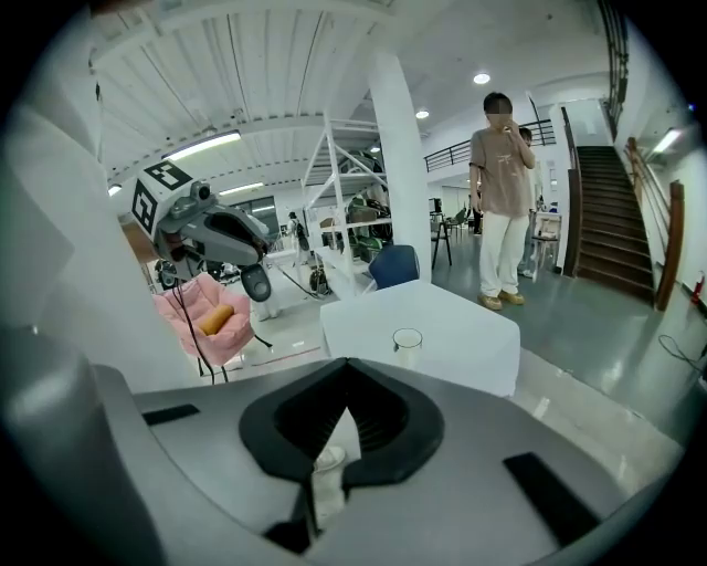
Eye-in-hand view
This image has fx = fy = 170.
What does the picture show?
A robot gripper's view of a large indoor space with a white table, a pink chair, a staircase and a person standing in the background.

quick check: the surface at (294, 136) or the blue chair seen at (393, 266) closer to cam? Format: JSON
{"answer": "blue chair seen at (393, 266)"}

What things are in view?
Gripper, robot arm, glass, white table, pink chair, blue chair, pillow, stairs, people

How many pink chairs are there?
There is one pink chair.

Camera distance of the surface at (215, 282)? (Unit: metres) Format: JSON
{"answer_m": 1.5}

